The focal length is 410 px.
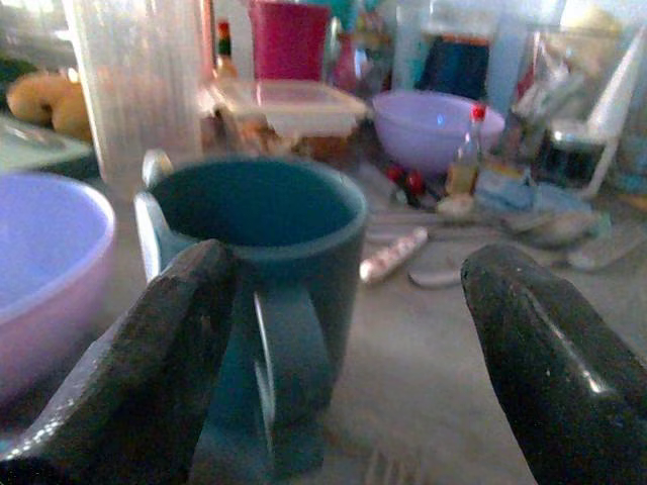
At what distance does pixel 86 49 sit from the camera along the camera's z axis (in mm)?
263

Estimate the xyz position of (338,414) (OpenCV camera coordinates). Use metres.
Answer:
(0.006, 0.073, 0.166)

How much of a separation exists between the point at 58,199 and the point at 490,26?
18.97 inches

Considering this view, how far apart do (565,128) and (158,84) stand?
1.205ft

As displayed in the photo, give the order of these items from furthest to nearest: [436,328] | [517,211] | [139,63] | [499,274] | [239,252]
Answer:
[517,211], [139,63], [436,328], [239,252], [499,274]

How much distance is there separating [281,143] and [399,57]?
262 mm

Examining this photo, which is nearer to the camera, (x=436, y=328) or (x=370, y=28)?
(x=436, y=328)

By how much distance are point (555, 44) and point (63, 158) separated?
1.562 ft

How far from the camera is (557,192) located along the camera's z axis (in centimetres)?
37.6

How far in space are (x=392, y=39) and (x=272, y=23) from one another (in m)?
0.159

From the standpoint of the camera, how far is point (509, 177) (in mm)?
416

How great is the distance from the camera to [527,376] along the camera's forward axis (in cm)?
6.8

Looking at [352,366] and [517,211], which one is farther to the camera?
[517,211]

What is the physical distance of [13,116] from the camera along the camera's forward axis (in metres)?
0.437

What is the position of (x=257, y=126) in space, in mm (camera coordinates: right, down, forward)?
(-58, -96, 354)

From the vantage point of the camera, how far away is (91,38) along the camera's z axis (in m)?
0.261

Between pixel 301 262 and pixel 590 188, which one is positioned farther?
pixel 590 188

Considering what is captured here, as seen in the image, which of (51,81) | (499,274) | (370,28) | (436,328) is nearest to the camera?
(499,274)

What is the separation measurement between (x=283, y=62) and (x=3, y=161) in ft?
0.978

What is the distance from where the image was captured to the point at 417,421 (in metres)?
0.168

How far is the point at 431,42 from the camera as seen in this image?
19.29 inches

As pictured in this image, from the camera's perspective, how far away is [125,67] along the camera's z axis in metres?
0.271

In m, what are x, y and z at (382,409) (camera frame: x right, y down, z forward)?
(0.025, 0.073, 0.171)
